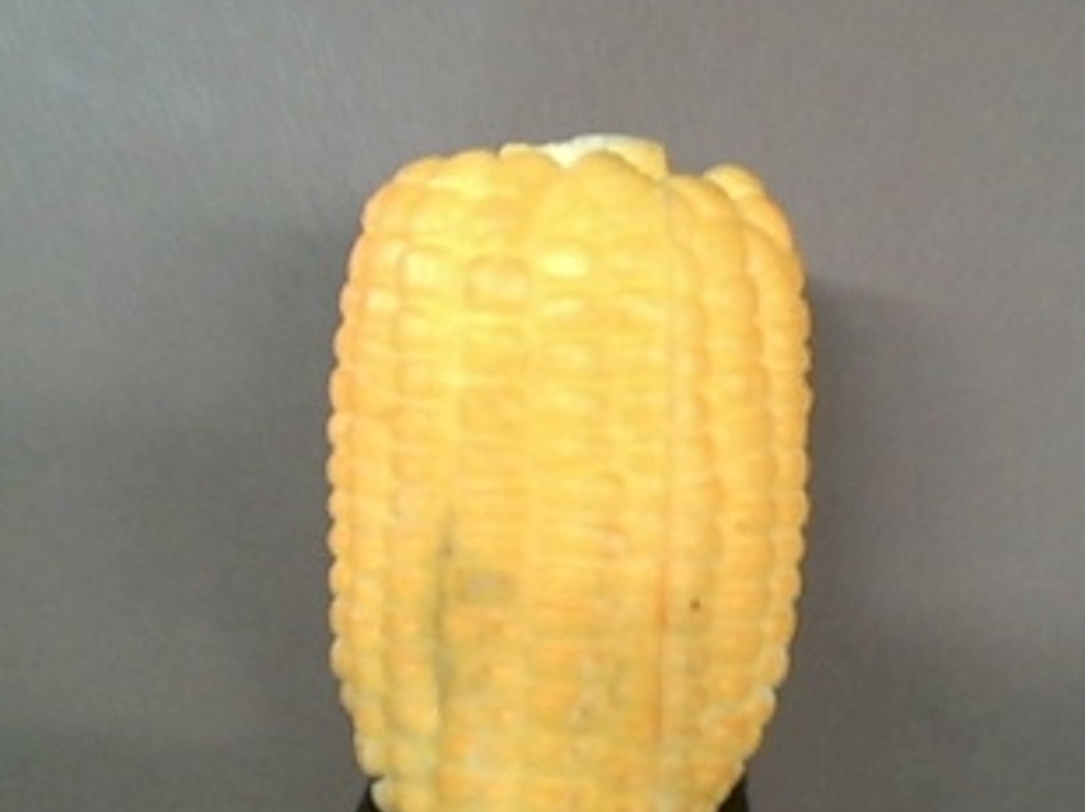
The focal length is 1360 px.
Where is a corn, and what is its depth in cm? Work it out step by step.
Location: (572, 341)
Edge pixels: (334, 659), (785, 659)
Apparent size = 785 - 334 = 451 px
Actual size ~ 4.5 cm
Distance from the camera = focal length * actual size / apparent size = 1360 * 4.5 / 451 = 13.6 cm
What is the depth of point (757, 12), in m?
0.189
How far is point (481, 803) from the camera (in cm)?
12.6
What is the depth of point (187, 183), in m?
0.190
